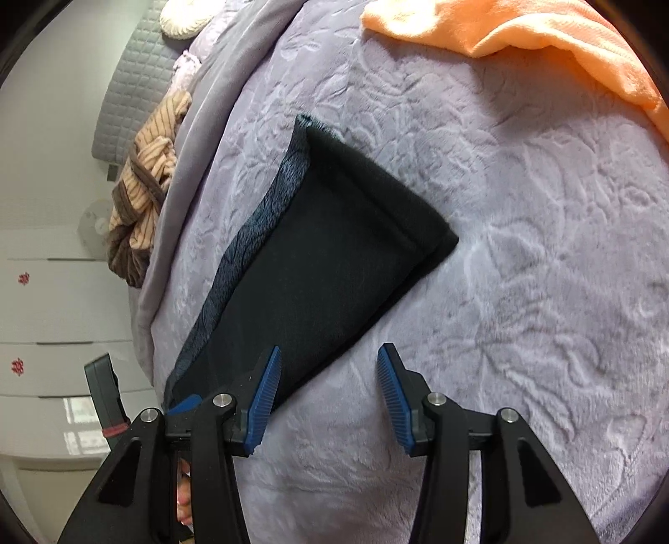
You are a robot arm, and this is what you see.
camera depth of the striped garment at (x=146, y=175): 434 millimeters.
the point at (x=430, y=152) vs the pants at (x=317, y=259) nearer: The point at (x=430, y=152).
closest to lens, the point at (x=321, y=324) or the point at (x=171, y=90): The point at (x=321, y=324).
the point at (x=432, y=223) z-depth: 116 millimeters.
the point at (x=288, y=165) camera range: 188 millimeters.
the point at (x=464, y=296) or the point at (x=379, y=420) farther away: The point at (x=379, y=420).
